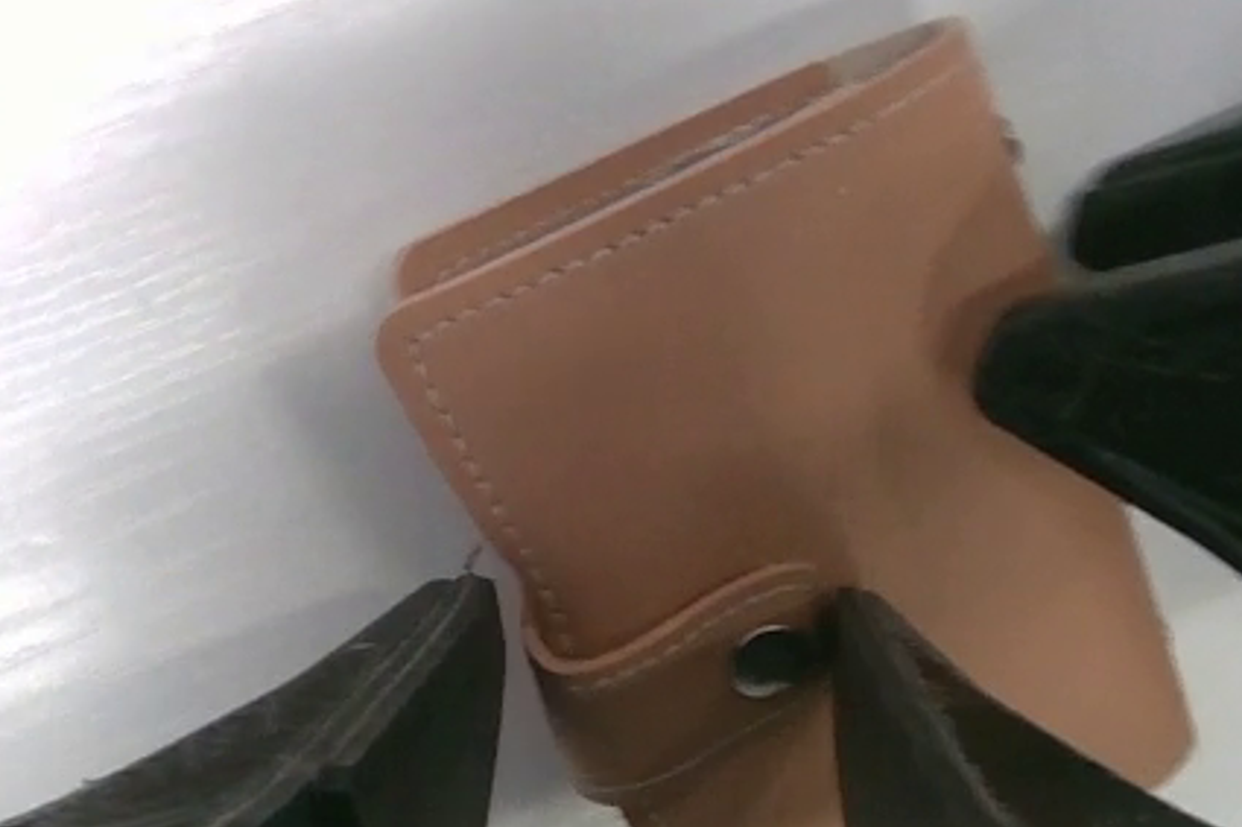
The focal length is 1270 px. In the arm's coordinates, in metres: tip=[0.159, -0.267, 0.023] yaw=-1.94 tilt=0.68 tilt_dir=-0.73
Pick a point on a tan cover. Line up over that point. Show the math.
Tan cover: at (688, 334)
Where the gripper would land: (660, 608)
Offset right in the picture ~ 0.000 m
Offset up in the picture ~ 0.033 m
Picture right, in the arm's axes = (cos(yaw), sin(yaw)) = (cos(-1.94), sin(-1.94)) = (-0.361, -0.933)
Picture up, in the arm's axes = (-sin(yaw), cos(yaw)) = (0.933, -0.361)
Move = offset right * picture right + offset up * picture up = 0.000 * (-0.361, -0.933) + 0.033 * (0.933, -0.361) = (0.031, -0.012) m
New position = tip + move = (0.159, -0.267) + (0.031, -0.012) = (0.190, -0.279) m
Distance to move = sqrt(0.031**2 + (-0.012)**2) = 0.033 m
Lined up before moving (within 0.02 m)? 0.033 >= 0.02, so no
